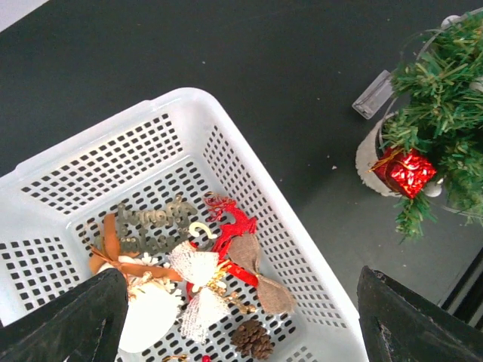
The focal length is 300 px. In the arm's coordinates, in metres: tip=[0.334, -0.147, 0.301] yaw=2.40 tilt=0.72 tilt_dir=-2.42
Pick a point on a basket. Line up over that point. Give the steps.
Basket: at (175, 143)
Spot straight below the gripper: (225, 269)
Gap right in the image ~ -0.067 m
Gap up in the image ~ 0.152 m
Image right, in the arm's axes = (cos(yaw), sin(yaw)) = (cos(2.40), sin(2.40)) = (-0.737, 0.675)
Image up, in the arm's axes = (-sin(yaw), cos(yaw)) = (-0.675, -0.737)
Move = gap right * image right + gap up * image up = -0.067 * (-0.737, 0.675) + 0.152 * (-0.675, -0.737) = (-0.053, -0.157) m
Goal = tip + move = (0.334, -0.147) + (-0.053, -0.157) = (0.281, -0.304) m
Distance to move = sqrt((-0.053)**2 + (-0.157)**2) = 0.166 m
Lined up to begin with (within 0.02 m)? 0.166 >= 0.02, so no
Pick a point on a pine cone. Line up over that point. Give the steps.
Pine cone: at (250, 338)
Spot straight below the gripper: (225, 269)
Gap right in the image ~ 0.031 m
Gap up in the image ~ -0.075 m
Image right, in the arm's axes = (cos(yaw), sin(yaw)) = (cos(2.40), sin(2.40)) = (-0.737, 0.675)
Image up, in the arm's axes = (-sin(yaw), cos(yaw)) = (-0.675, -0.737)
Move = gap right * image right + gap up * image up = 0.031 * (-0.737, 0.675) + (-0.075) * (-0.675, -0.737) = (0.028, 0.076) m
Goal = tip + move = (0.334, -0.147) + (0.028, 0.076) = (0.362, -0.071) m
Distance to move = sqrt(0.028**2 + 0.076**2) = 0.081 m
Lined up to begin with (within 0.02 m)? 0.081 >= 0.02, so no
